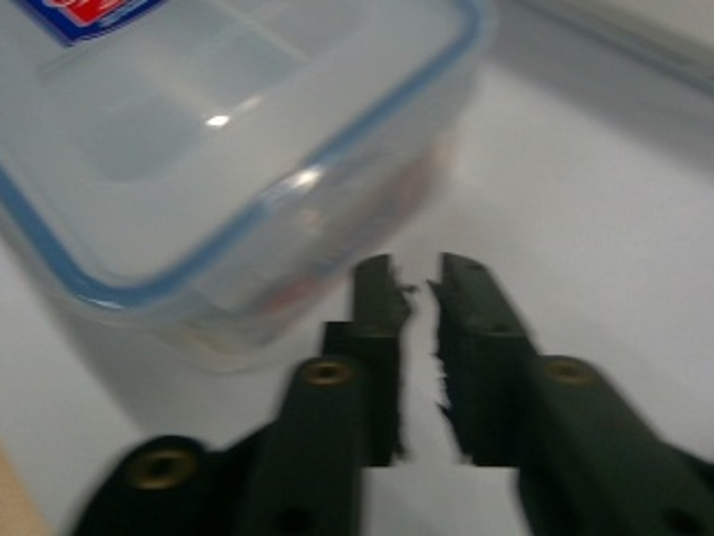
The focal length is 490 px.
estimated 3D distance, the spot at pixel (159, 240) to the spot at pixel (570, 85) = 6.9 inches.
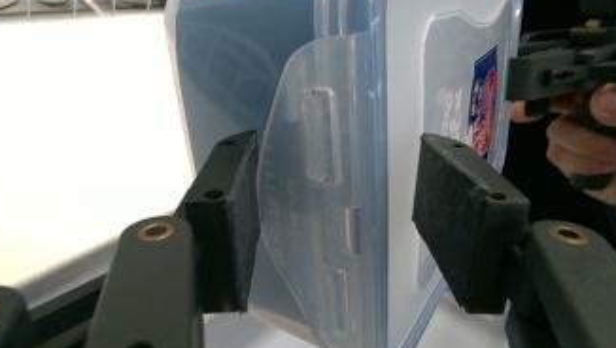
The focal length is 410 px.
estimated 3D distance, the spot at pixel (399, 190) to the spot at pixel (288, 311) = 2.6 inches.
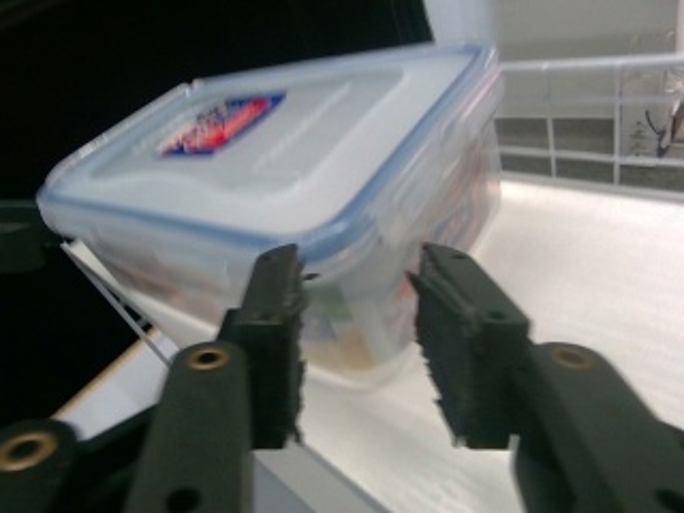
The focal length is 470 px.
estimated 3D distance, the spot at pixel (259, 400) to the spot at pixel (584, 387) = 1.9 inches.
